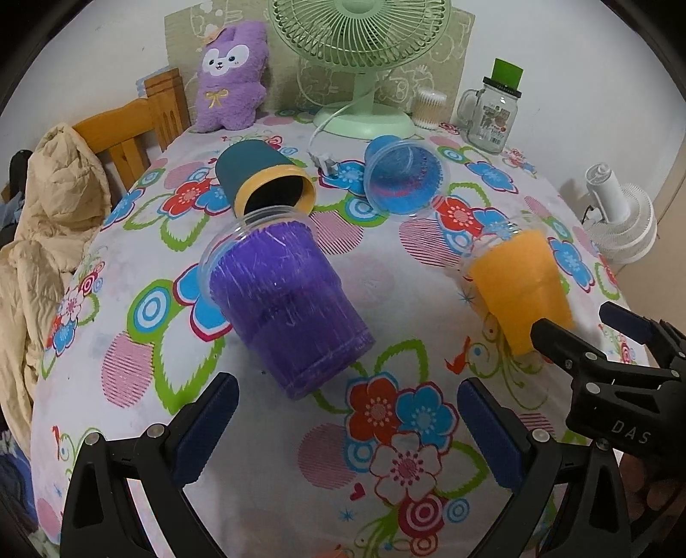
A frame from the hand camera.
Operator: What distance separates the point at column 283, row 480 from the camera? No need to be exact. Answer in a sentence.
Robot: In camera coordinates, the point at column 283, row 480 has a depth of 115 mm.
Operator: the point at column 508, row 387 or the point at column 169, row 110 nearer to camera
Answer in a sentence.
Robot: When the point at column 508, row 387 and the point at column 169, row 110 are compared by distance to the camera, the closer is the point at column 508, row 387.
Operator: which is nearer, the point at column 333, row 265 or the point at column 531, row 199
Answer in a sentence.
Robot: From the camera's viewpoint, the closer of the point at column 333, row 265 and the point at column 531, row 199 is the point at column 333, row 265.
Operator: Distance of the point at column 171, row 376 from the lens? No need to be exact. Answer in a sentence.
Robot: From the lens, the point at column 171, row 376 is about 140 mm away.
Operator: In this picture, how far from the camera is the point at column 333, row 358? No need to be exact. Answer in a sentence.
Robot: By my estimate, the point at column 333, row 358 is 107 mm from the camera.
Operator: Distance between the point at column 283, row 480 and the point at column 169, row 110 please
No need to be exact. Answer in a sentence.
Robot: The distance of the point at column 283, row 480 from the point at column 169, row 110 is about 601 mm.
